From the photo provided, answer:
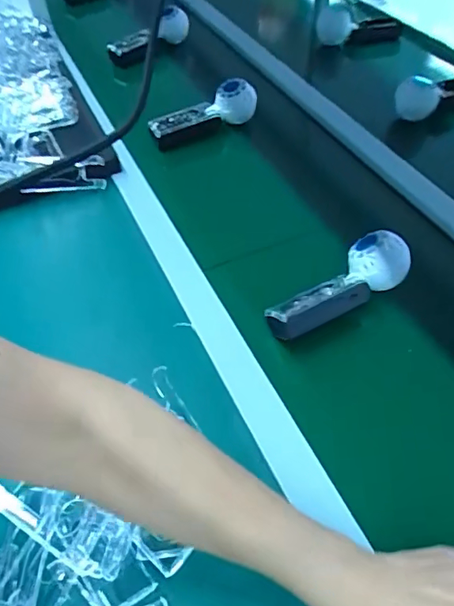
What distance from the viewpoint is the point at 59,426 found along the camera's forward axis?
9.48 inches

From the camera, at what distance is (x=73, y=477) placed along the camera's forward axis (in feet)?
0.83

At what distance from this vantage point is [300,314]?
466 millimetres

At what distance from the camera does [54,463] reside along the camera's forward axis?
246mm

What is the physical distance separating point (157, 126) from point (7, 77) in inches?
10.63

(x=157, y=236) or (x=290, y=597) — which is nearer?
(x=290, y=597)

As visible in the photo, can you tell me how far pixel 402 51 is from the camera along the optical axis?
887 millimetres

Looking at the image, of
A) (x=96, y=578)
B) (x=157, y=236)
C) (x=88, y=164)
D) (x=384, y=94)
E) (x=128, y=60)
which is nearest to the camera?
(x=96, y=578)

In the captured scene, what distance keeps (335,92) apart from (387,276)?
2.698ft

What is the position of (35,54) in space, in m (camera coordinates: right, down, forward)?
(-0.343, -0.447, 0.886)

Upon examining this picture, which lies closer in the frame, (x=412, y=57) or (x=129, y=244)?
(x=129, y=244)

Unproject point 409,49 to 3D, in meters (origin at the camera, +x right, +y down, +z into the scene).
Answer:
(0.334, -0.463, 0.881)

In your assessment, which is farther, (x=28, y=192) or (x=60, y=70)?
(x=60, y=70)

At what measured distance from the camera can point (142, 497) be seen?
25.6 cm

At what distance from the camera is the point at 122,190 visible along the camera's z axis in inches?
26.61

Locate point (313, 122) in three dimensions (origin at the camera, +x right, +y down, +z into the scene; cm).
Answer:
(15.7, -32.7, 87.2)

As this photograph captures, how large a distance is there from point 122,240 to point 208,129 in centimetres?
24.9

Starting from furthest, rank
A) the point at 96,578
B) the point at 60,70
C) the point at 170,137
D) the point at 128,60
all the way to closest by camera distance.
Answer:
1. the point at 128,60
2. the point at 60,70
3. the point at 170,137
4. the point at 96,578

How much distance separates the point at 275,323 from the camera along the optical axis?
47.3cm

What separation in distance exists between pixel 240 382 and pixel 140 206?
0.32 metres

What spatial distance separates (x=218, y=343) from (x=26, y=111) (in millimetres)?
545

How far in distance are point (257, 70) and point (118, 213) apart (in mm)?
559

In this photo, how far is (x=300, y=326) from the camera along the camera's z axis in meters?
0.46
